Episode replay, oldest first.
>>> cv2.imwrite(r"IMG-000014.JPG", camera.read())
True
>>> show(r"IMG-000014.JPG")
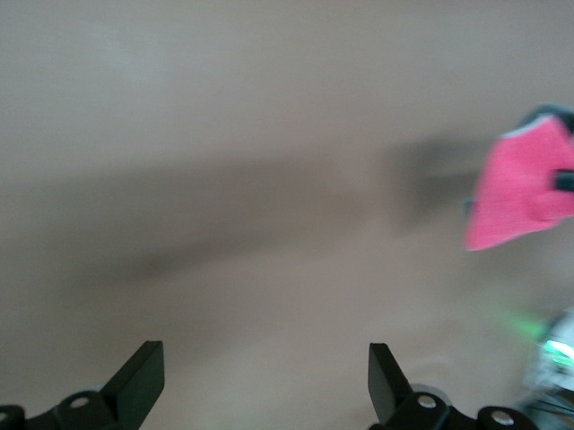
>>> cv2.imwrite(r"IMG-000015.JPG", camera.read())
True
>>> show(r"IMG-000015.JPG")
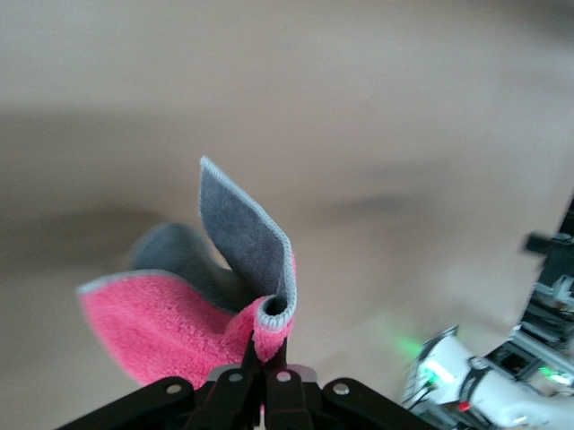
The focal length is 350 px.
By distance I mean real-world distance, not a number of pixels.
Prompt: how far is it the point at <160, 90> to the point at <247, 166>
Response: 137 mm.

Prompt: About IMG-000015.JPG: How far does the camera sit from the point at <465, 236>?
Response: 890 mm.

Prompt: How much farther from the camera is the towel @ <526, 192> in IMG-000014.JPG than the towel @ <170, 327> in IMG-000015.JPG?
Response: 163 mm.

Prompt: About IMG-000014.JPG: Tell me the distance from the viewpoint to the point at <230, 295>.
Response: 529 mm.

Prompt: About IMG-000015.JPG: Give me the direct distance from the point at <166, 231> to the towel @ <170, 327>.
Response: 167 mm.

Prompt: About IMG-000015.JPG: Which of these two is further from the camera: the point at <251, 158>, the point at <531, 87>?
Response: The point at <531, 87>.

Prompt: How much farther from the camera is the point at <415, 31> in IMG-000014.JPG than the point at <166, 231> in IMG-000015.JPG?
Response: 189 mm.

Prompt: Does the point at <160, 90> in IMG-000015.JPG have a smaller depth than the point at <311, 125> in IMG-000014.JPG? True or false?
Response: True.

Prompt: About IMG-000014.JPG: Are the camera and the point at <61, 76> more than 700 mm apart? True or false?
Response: False.

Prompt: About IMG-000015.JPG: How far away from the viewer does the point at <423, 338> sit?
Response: 971 mm.

